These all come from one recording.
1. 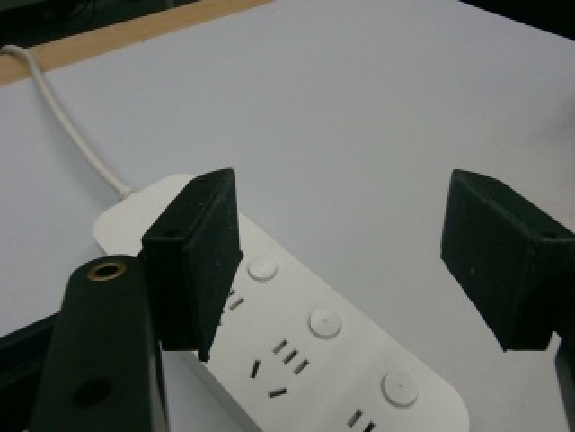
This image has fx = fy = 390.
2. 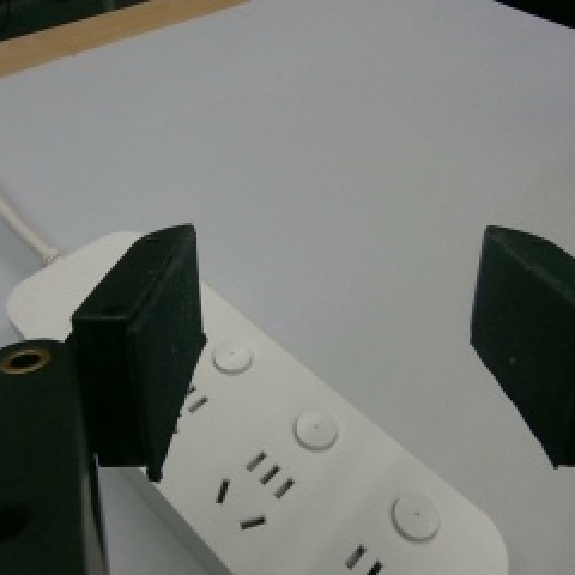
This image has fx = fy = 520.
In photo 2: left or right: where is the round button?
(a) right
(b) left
a
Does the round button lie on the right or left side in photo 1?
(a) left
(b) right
b
